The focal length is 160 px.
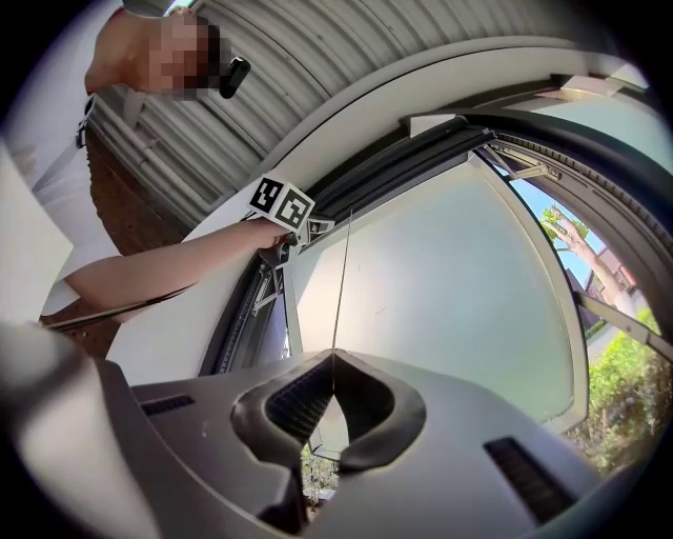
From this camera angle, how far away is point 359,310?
1.485 ft

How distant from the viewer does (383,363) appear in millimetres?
372

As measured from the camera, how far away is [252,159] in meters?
1.199

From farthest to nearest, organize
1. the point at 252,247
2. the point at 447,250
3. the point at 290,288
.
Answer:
1. the point at 290,288
2. the point at 447,250
3. the point at 252,247

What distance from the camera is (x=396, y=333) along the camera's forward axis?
37.7cm

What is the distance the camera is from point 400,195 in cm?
46.6

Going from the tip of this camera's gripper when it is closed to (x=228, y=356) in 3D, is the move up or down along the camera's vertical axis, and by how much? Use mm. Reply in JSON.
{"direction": "down", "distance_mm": 173}

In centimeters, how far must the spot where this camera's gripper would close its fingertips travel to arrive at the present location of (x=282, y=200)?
21.1

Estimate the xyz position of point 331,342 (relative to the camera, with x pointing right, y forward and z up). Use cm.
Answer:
(-1.3, 46.7, -22.3)

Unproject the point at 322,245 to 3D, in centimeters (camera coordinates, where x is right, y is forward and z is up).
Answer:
(-5.2, 60.2, 9.6)

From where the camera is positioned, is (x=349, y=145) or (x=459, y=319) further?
(x=349, y=145)

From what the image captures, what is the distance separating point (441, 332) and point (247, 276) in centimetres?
62.1

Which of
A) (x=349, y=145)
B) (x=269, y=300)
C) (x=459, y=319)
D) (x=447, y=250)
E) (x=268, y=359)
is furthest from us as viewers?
(x=349, y=145)

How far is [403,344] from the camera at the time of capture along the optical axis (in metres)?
0.360

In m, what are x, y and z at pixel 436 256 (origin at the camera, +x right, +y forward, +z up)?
(0.259, 0.367, 0.037)

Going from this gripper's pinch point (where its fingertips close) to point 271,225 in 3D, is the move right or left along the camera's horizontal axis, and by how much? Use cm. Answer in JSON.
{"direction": "left", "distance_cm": 11.0}

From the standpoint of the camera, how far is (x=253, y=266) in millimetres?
569

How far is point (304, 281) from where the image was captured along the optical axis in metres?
0.609

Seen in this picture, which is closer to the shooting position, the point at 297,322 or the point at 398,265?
the point at 398,265

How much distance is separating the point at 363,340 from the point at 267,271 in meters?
0.419

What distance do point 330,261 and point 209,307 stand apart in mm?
428

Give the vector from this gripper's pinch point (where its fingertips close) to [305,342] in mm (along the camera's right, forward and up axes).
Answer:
(-101, 424, -202)

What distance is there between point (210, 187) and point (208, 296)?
1657mm

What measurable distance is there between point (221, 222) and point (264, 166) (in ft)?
2.913

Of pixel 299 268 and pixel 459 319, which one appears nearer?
pixel 459 319

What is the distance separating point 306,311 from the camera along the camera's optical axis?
1.854 feet

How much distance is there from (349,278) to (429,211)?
313 millimetres
